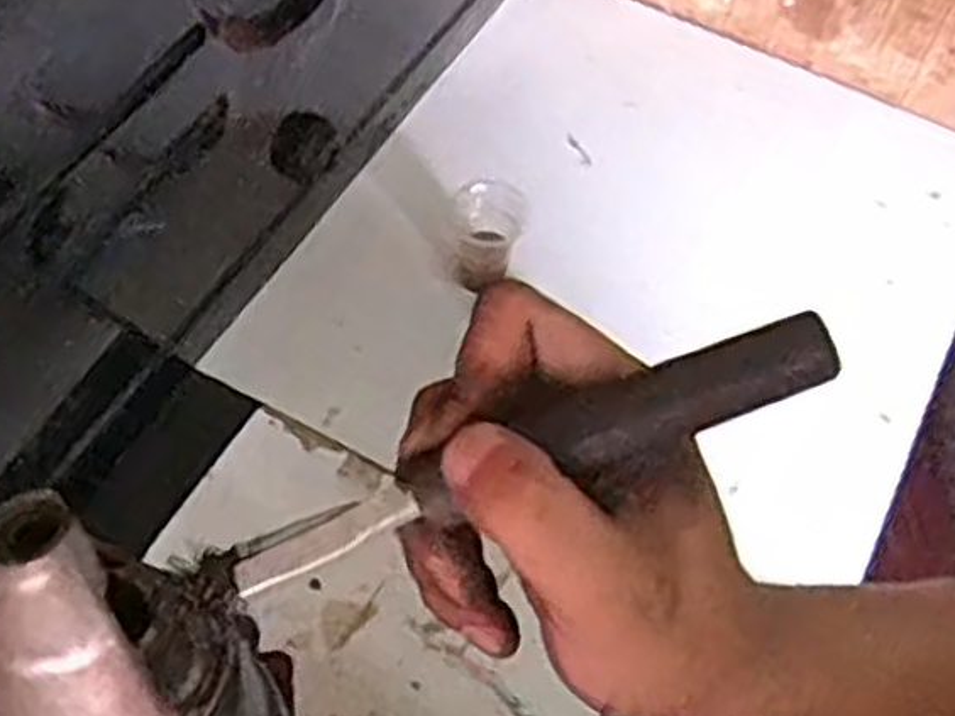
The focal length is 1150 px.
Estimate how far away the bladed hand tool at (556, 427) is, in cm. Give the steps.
Edge pixels: (187, 571), (832, 341)
Actual size across the view ~ 16.3 cm
Size in pixels = sqrt((832 - 187)**2 + (571 - 341)**2) = 685 px
Depth = focal length * actual size / size in pixels = 1150 * 16.3 / 685 = 27.4 cm
